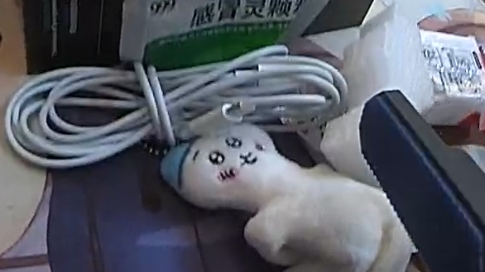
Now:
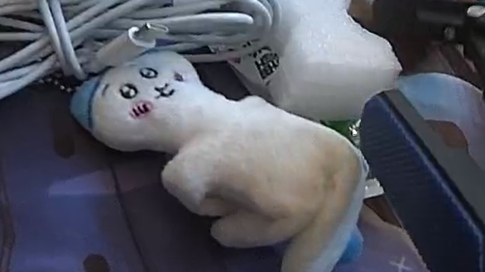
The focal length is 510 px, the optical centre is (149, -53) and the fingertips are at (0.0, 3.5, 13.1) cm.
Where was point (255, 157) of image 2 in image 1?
[325, 215]
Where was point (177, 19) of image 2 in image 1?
[263, 99]
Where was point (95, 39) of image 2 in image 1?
[184, 109]
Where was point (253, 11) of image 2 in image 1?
[327, 94]
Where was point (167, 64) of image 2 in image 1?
[249, 134]
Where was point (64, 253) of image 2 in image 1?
out of view
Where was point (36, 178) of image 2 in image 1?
[127, 229]
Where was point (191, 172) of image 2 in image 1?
[272, 227]
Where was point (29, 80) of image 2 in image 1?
[127, 144]
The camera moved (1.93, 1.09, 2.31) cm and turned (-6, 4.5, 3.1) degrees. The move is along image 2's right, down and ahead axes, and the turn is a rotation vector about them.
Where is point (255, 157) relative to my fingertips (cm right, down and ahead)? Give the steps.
Same point in image 1: (325, 215)
Lens distortion: too large to triangulate
Depth ≈ 11.5 cm
Right of the camera ≈ 2.6 cm
Down from the camera ≈ 5.2 cm
From the fingertips = (right, down, depth) - fingertips = (2.6, 5.2, 11.5) - (0.0, 3.5, 13.1) = (2.6, 1.7, -1.6) cm
Between the fingers? maybe
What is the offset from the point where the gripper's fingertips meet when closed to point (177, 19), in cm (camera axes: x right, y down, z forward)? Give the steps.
Same point in image 1: (263, 99)
Lens distortion: too large to triangulate
Depth ≈ 14.7 cm
Right of the camera = (x - centre x) × depth / focal length = (177 - 149) × 14.7 / 510 = 0.8 cm
Down from the camera = (y - centre y) × depth / focal length = (19 - (-53)) × 14.7 / 510 = 2.1 cm
From the fingertips = (right, down, depth) - fingertips = (0.8, 2.1, 14.7) - (0.0, 3.5, 13.1) = (0.8, -1.4, 1.6) cm
Between the fingers? no
